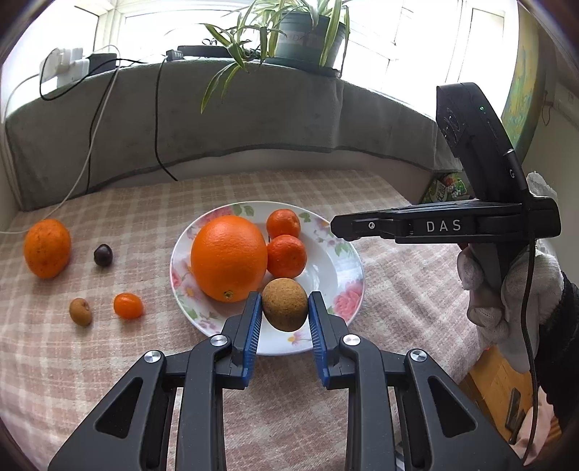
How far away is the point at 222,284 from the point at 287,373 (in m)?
0.087

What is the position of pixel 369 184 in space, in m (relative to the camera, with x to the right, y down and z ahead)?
(0.178, -0.120, 0.439)

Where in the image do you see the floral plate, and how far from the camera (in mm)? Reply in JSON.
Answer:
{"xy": [347, 261], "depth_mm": 218}

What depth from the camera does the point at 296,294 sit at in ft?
0.357

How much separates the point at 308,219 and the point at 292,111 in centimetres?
20.8

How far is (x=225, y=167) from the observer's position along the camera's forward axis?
365 mm

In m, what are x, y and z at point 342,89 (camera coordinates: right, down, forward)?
(0.106, -0.282, 0.335)

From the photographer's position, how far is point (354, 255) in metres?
0.219

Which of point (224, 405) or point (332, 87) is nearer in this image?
point (224, 405)

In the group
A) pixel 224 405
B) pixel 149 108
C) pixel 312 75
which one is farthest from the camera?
pixel 312 75

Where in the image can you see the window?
[416, 44]

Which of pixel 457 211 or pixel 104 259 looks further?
pixel 104 259

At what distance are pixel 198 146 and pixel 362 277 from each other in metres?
0.313

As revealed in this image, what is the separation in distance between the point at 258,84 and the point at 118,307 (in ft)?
1.145

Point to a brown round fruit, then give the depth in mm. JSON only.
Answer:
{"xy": [285, 304], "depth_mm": 104}

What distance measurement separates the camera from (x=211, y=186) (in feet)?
1.071

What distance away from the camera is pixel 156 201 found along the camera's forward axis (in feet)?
0.910

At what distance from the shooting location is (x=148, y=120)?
0.834ft

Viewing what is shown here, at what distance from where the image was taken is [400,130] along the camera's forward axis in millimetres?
450

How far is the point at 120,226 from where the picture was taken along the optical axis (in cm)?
23.0
